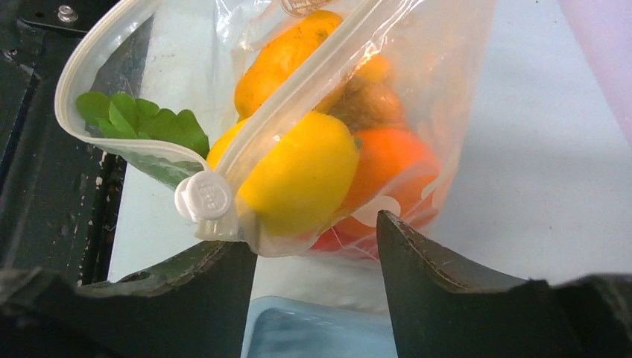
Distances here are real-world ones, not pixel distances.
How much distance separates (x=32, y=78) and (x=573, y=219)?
1.906 feet

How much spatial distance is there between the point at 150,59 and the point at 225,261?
0.278 m

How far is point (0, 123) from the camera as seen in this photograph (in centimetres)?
23.0

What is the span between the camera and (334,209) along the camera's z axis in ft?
0.413

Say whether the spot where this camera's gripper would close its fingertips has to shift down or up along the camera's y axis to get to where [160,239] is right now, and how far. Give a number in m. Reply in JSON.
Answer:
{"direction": "down", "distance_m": 0.027}

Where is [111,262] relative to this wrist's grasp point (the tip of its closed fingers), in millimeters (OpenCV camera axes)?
(-147, 41, 76)

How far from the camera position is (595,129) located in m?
0.500

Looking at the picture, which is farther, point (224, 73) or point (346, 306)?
point (224, 73)

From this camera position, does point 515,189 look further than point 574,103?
No

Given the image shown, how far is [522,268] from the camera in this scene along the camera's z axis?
0.342 metres

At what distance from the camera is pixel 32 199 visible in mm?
220

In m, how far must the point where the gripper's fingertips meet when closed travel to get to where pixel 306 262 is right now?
0.132

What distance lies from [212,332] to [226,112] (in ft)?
0.816

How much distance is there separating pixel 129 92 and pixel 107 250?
0.138 metres

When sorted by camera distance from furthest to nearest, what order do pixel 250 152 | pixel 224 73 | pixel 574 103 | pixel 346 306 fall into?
pixel 574 103 > pixel 224 73 > pixel 346 306 > pixel 250 152

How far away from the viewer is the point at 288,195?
4.35 inches

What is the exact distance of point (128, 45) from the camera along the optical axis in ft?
0.966

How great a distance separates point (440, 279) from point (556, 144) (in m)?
0.493

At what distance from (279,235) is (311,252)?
0.156 m

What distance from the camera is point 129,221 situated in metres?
0.239

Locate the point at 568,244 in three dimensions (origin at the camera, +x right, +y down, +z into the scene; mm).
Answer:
(299, 76, 380)

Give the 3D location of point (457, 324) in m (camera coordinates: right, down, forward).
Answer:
(0.027, 0.028, 0.063)

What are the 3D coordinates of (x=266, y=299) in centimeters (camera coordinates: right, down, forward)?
(-4.0, 9.2, 24.8)

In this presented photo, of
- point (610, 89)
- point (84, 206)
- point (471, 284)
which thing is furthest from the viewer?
point (610, 89)

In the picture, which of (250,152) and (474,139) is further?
(474,139)

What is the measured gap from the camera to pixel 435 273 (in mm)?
77

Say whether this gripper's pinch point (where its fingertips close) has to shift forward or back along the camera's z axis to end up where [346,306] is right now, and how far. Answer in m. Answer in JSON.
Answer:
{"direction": "forward", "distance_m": 0.117}
